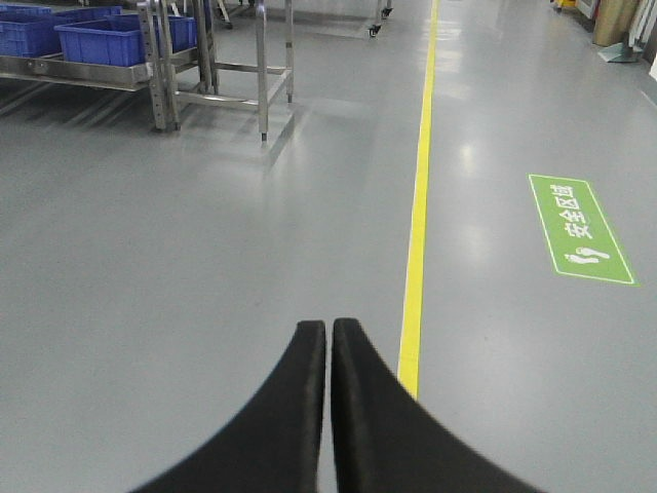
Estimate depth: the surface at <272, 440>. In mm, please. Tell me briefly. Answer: The surface at <272, 440> lies at roughly 70 millimeters from the camera.
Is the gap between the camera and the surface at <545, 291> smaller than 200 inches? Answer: Yes
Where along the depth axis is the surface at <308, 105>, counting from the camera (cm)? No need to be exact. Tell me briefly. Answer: Looking through the camera, the surface at <308, 105> is about 301 centimeters away.
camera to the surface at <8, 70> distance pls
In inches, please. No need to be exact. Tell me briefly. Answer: Relative to the camera, the surface at <8, 70> sits at a depth of 94 inches.
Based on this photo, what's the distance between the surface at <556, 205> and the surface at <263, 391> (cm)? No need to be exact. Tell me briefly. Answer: The distance from the surface at <556, 205> to the surface at <263, 391> is 230 centimeters.
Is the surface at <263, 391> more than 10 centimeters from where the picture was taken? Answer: No
